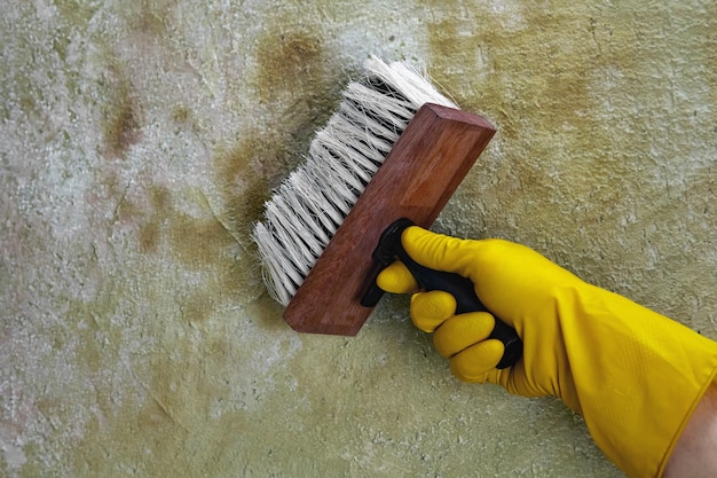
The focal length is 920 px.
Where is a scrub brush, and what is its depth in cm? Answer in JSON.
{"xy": [367, 198], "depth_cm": 58.9}
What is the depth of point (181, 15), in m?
0.636
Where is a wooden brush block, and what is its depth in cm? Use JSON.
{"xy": [387, 203], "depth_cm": 59.3}
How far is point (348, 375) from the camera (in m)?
0.679
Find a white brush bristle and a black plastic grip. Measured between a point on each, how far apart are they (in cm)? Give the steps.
White brush bristle: pixel (337, 172), depth ≈ 60.6 cm
Black plastic grip: pixel (447, 285), depth ≈ 60.0 cm
Difference across the image ≈ 10.3 cm
Depth difference = 60.6 − 60.0 = 0.6 cm
Straight-line distance = √(difference across the image² + depth difference²) = √(10.3² + 0.6²) = 10.3 cm
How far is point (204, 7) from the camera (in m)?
0.635
